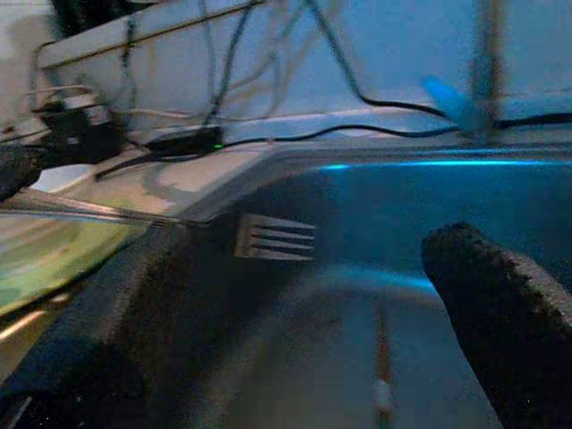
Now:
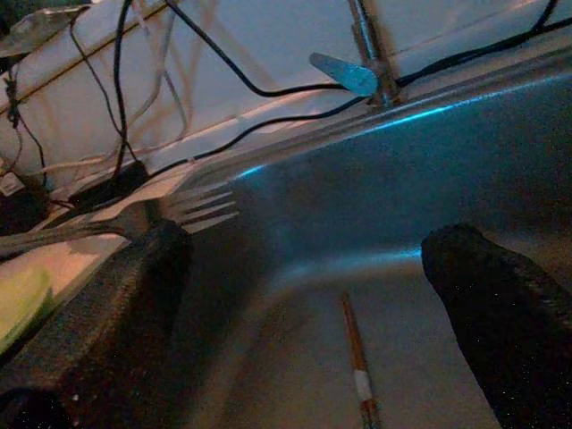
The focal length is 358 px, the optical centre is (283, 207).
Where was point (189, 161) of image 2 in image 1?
[266, 141]
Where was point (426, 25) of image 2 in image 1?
[544, 77]
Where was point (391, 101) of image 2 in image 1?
[483, 140]
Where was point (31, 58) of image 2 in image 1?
[155, 8]
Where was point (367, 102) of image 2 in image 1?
[461, 135]
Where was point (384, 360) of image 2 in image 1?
[408, 379]
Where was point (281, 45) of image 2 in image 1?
[393, 58]
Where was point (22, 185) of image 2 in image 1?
[109, 119]
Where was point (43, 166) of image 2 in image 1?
[130, 107]
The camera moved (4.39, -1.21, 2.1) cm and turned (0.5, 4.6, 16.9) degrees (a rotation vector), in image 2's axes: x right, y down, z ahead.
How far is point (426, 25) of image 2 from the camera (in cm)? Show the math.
Same point in image 1: (544, 77)
Lens distortion: small
With the camera's turn undone = (544, 77) rotated by (-0.5, -4.6, -16.9) degrees = (457, 24)
Parallax in x = 457 − 426 = 31 px
Pixels from centre = 457 − 283 = 174 px
Depth = (focal length × move right − pixels from centre × move ahead) / parallax = (358 × 4.39 − 174 × 2.1) / 31 = (1571.62 − 365.4) / 31 = 1206.22 / 31 = 38.9 cm
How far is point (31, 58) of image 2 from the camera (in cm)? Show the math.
Same point in image 1: (155, 8)
Lens distortion: small
With the camera's turn undone = (155, 8) rotated by (-0.5, -4.6, -16.9) degrees = (68, 56)
Parallax in x = 68 − 31 = 37 px
Pixels from centre = 68 − 283 = -215 px
Depth = (focal length × move right − pixels from centre × move ahead) / parallax = (358 × 4.39 − (-215) × 2.1) / 37 = (1571.62 − (-451.5)) / 37 = 2023.12 / 37 = 54.7 cm
